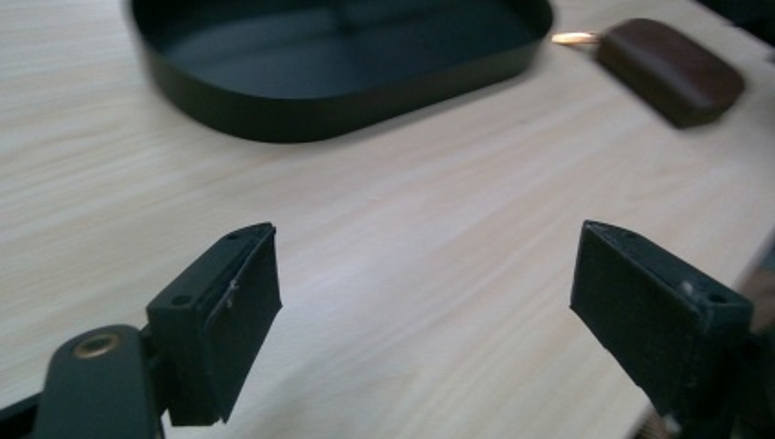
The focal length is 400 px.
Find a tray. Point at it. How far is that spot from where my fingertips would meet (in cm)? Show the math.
Where the fingertips would meet: pixel (421, 246), depth ≈ 11.4 cm
Tray: pixel (286, 70), depth ≈ 24.0 cm
Ahead = object depth − fingertip depth = 24.0 − 11.4 = 12.6 cm
Right of the fingertips ≈ -7.1 cm
Down from the fingertips ≈ -9.8 cm
Distance = √(ahead² + right² + down²) = √(12.6² + (-7.1)² + (-9.8)²) = 17.5 cm
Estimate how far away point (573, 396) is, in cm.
16.4
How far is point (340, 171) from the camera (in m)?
0.21
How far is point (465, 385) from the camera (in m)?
0.16
